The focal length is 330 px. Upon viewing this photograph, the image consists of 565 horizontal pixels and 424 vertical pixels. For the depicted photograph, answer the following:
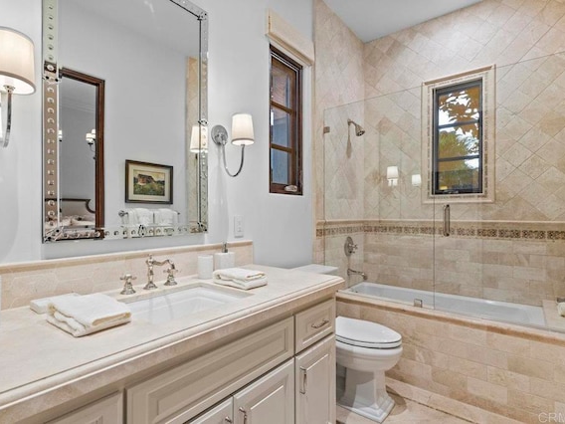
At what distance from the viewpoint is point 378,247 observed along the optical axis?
125 inches

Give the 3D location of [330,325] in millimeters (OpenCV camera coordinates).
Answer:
(224, 533, 1533)

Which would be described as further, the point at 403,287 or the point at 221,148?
the point at 403,287

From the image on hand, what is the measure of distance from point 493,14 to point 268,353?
11.4 ft

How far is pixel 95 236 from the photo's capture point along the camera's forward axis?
1.29 meters

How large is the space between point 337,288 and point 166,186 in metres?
0.95

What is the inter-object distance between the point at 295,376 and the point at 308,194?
164 centimetres

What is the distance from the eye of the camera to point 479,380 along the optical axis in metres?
1.98

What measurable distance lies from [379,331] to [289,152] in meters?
1.45

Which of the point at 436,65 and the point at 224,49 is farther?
the point at 436,65

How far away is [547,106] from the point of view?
2.65 m

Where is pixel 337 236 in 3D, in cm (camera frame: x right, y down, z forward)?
(50, 22, 300)

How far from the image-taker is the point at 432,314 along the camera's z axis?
216 cm

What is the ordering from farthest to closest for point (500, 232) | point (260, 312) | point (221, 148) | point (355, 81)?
point (355, 81), point (500, 232), point (221, 148), point (260, 312)

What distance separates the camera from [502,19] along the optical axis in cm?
292

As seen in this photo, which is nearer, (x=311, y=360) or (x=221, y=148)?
(x=311, y=360)

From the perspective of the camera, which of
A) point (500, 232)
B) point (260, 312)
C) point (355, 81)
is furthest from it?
point (355, 81)

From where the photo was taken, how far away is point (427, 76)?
325cm

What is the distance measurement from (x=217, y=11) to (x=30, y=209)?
1.45m

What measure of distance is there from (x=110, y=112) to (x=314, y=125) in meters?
1.75

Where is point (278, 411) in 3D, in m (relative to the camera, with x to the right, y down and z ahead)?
(-0.02, 0.73, 1.19)

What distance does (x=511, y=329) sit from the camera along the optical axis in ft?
6.27

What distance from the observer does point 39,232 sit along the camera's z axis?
3.73 feet
